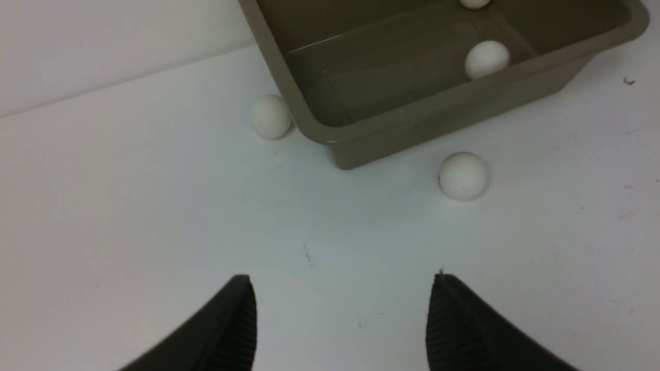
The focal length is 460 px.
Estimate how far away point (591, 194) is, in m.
0.405
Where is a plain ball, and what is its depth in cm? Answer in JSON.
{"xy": [489, 57], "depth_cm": 43.3}
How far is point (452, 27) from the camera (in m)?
0.520
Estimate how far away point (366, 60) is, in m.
0.497
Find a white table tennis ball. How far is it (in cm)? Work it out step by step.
Pixel: (464, 178)
Opposite edges: (439, 171), (489, 181)
Size in the image = √((489 − 439)² + (181 − 171)²) = 51 px
Real size ≈ 4.1 cm
Distance = focal length × real size / size in the image = 460 × 4.1 / 51 = 37.0 cm
